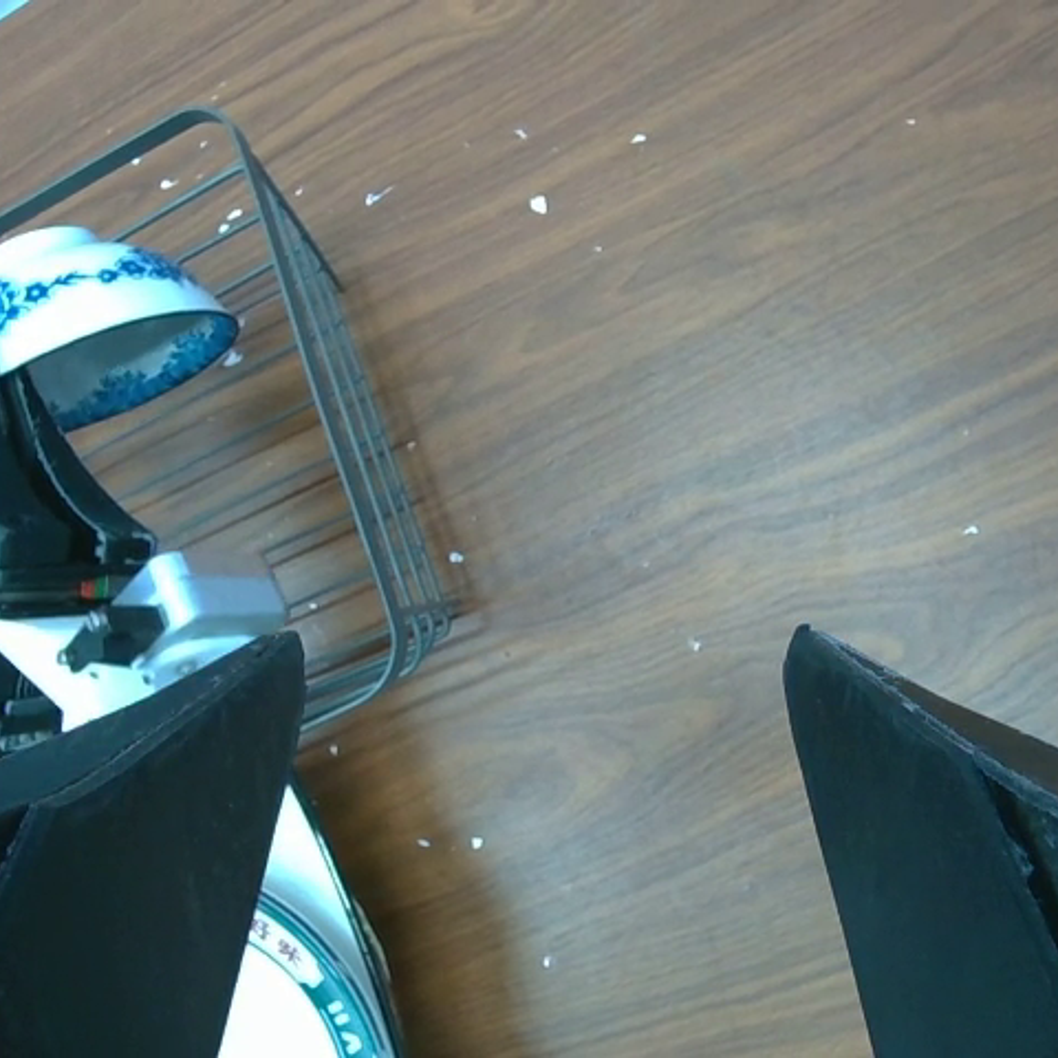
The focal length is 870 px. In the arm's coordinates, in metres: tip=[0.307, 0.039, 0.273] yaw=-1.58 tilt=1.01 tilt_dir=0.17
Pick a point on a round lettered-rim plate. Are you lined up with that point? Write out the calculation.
Round lettered-rim plate: pixel (294, 997)
Spot straight below the gripper: (698, 643)
Offset right in the picture ≈ -0.164 m
Offset up in the picture ≈ -0.149 m
Picture right, in the arm's axes = (cos(yaw), sin(yaw)) = (cos(-1.58), sin(-1.58)) = (-0.009, -1.000)
Picture up, in the arm's axes = (-sin(yaw), cos(yaw)) = (1.000, -0.009)
Move = offset right * picture right + offset up * picture up = -0.164 * (-0.009, -1.000) + (-0.149) * (1.000, -0.009) = (-0.148, 0.165) m
Target = tip + move = (0.307, 0.039) + (-0.148, 0.165) = (0.159, 0.204) m
Distance to move = sqrt((-0.148)^2 + 0.165^2) = 0.222 m
Lined up (within 0.02 m)? 0.222 >= 0.02, so no
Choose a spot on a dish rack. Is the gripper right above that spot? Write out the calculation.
Dish rack: pixel (263, 457)
Spot straight below the gripper: (698, 643)
Offset right in the picture ≈ -0.225 m
Offset up in the picture ≈ 0.097 m
Picture right, in the arm's axes = (cos(yaw), sin(yaw)) = (cos(-1.58), sin(-1.58)) = (-0.009, -1.000)
Picture up, in the arm's axes = (-sin(yaw), cos(yaw)) = (1.000, -0.009)
Move = offset right * picture right + offset up * picture up = -0.225 * (-0.009, -1.000) + 0.097 * (1.000, -0.009) = (0.099, 0.224) m
Target = tip + move = (0.307, 0.039) + (0.099, 0.224) = (0.406, 0.263) m
Distance to move = sqrt(0.099^2 + 0.224^2) = 0.245 m
Lined up (within 0.02 m)? 0.245 >= 0.02, so no
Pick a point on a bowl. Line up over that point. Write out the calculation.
Bowl: pixel (106, 325)
Spot straight below the gripper: (698, 643)
Offset right in the picture ≈ -0.191 m
Offset up in the picture ≈ 0.113 m
Picture right, in the arm's axes = (cos(yaw), sin(yaw)) = (cos(-1.58), sin(-1.58)) = (-0.009, -1.000)
Picture up, in the arm's axes = (-sin(yaw), cos(yaw)) = (1.000, -0.009)
Move = offset right * picture right + offset up * picture up = -0.191 * (-0.009, -1.000) + 0.113 * (1.000, -0.009) = (0.115, 0.190) m
Target = tip + move = (0.307, 0.039) + (0.115, 0.190) = (0.422, 0.229) m
Distance to move = sqrt(0.115^2 + 0.190^2) = 0.222 m
Lined up to begin with (within 0.02 m)? 0.222 >= 0.02, so no
